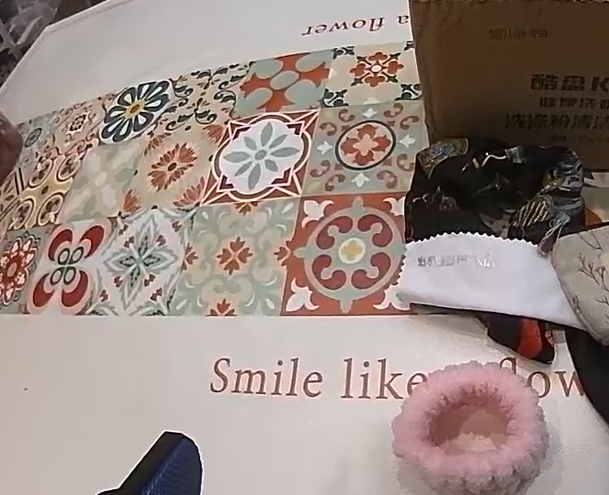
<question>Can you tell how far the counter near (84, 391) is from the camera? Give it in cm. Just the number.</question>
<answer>37.3</answer>
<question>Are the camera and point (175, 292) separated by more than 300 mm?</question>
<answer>Yep.</answer>
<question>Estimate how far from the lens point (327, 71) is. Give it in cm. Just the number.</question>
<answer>48.0</answer>
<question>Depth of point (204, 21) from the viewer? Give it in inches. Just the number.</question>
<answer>24.4</answer>
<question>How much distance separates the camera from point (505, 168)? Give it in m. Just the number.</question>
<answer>0.299</answer>
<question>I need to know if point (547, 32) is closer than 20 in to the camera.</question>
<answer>Yep.</answer>
